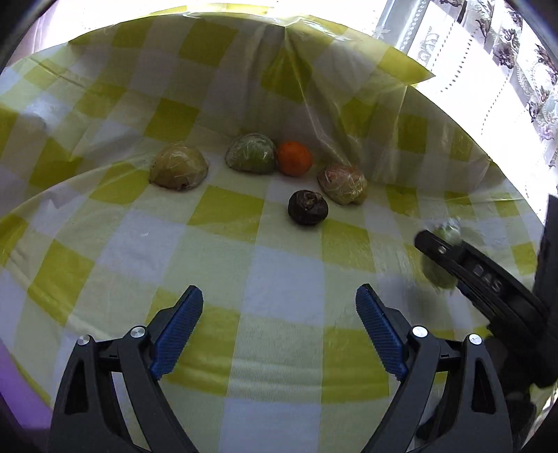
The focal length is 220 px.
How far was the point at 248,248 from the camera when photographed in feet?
0.54

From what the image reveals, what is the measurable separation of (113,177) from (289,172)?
0.635 ft

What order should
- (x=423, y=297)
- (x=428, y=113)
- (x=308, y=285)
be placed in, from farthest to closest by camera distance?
(x=428, y=113)
(x=423, y=297)
(x=308, y=285)

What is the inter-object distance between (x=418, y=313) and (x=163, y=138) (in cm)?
33.9

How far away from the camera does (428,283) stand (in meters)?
0.20

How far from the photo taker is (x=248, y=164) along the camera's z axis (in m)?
0.22

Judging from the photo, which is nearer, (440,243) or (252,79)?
(440,243)

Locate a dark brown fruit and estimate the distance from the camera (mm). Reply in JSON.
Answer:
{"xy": [308, 207], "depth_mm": 187}

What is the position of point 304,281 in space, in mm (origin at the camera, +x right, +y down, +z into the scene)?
(18, 37, 159)

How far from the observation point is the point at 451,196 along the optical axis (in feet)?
0.90

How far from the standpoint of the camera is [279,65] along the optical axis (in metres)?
0.19

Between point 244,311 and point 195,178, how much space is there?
12.8cm

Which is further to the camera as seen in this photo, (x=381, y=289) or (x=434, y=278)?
(x=381, y=289)

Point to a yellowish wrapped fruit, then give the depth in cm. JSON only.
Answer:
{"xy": [180, 166], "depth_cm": 17.4}

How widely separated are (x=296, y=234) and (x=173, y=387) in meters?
0.15

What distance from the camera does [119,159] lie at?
0.587 ft

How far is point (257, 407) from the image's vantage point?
3.60 inches

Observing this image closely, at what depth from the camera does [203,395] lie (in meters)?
0.09

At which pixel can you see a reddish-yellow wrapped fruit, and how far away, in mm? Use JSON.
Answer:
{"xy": [344, 184], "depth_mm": 228}

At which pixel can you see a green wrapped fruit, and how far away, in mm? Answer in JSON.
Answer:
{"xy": [251, 158], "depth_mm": 214}

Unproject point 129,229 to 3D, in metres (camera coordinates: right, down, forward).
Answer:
(-0.119, -0.002, 0.140)

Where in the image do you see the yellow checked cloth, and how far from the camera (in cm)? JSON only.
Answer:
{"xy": [279, 265], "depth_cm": 16.2}
